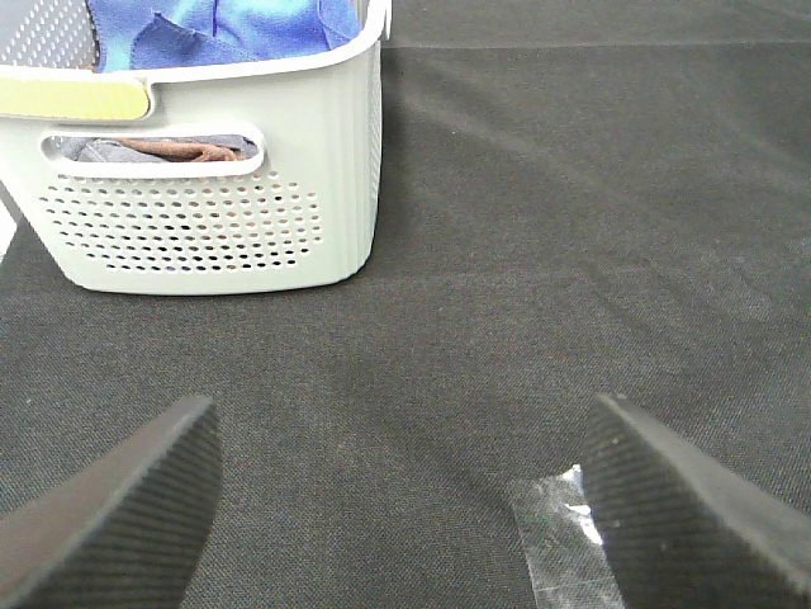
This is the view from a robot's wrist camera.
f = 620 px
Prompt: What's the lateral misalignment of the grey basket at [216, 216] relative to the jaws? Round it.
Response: 0.11 m left.

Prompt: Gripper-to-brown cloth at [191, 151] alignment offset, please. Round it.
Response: 0.14 m left; 0.00 m up.

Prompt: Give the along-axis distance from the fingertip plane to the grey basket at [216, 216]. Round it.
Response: 0.28 m.

